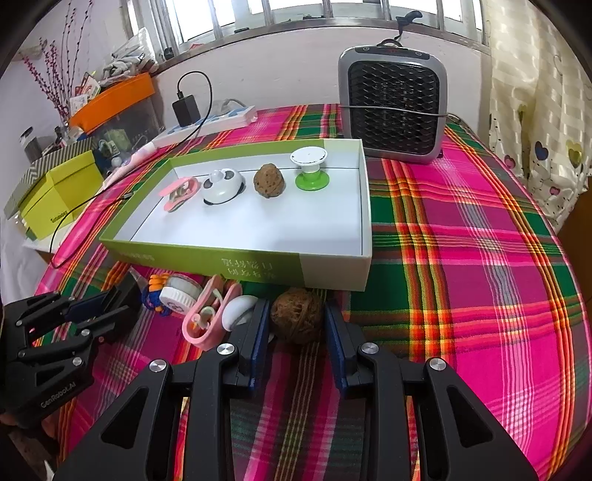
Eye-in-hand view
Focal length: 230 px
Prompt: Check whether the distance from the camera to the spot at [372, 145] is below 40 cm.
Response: Yes.

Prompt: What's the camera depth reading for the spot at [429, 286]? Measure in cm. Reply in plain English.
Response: The spot at [429, 286] appears at a camera distance of 12.8 cm.

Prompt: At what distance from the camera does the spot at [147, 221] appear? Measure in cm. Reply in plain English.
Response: The range from the camera to the spot at [147, 221] is 22.2 cm.

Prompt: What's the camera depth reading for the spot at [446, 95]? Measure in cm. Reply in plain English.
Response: The estimated depth of the spot at [446, 95] from the camera is 15.1 cm.

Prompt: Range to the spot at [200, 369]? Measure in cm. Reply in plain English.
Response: Relative to the camera, the spot at [200, 369] sits at a depth of 6.5 cm.

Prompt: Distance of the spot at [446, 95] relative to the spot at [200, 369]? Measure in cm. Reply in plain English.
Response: The real-world distance between the spot at [200, 369] and the spot at [446, 95] is approximately 28.0 cm.

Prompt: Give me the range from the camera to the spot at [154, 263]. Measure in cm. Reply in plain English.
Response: From where the picture was taken, the spot at [154, 263] is about 16.4 cm away.

